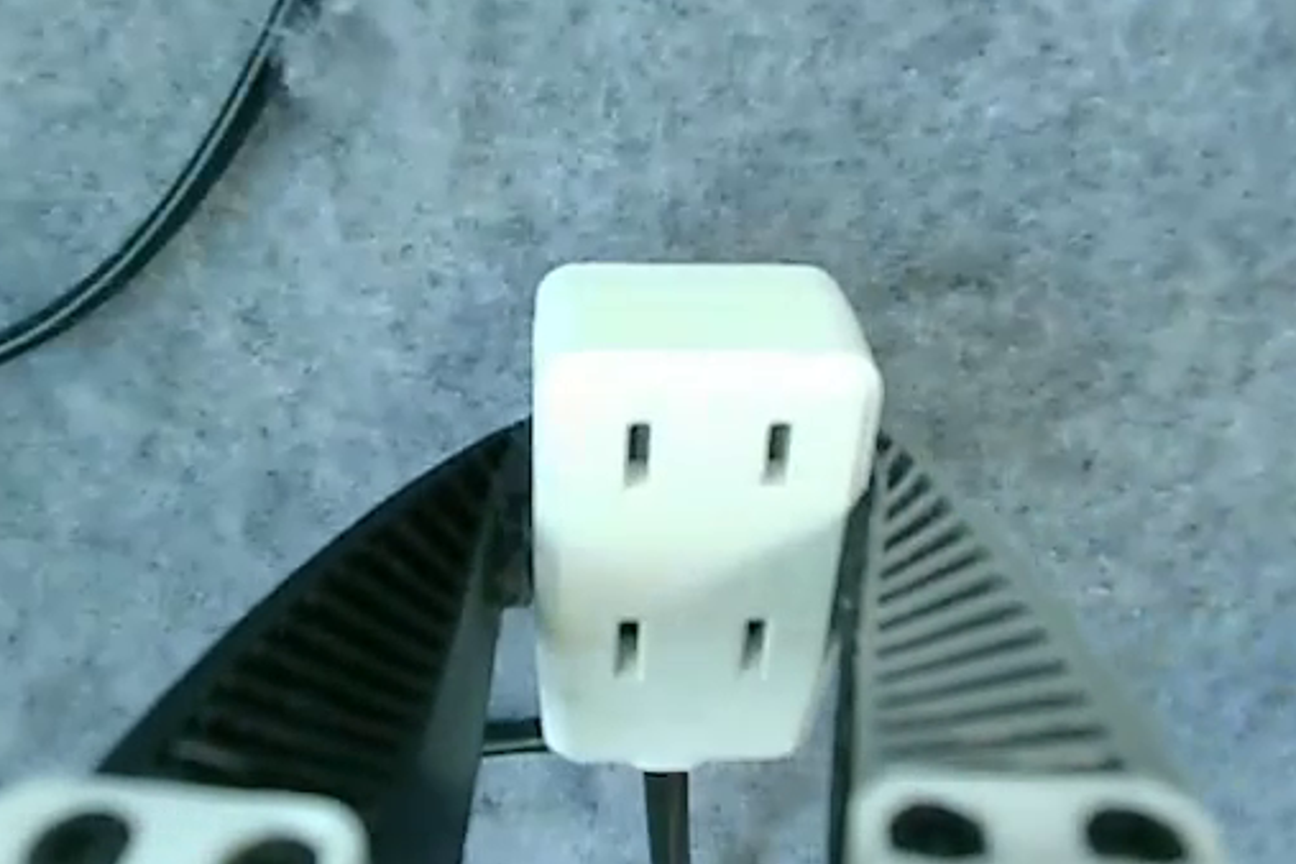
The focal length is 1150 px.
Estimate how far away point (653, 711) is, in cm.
12.2
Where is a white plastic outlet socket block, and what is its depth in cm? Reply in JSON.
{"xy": [709, 392], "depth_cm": 10.6}
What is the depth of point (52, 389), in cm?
15.2
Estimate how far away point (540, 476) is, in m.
0.11
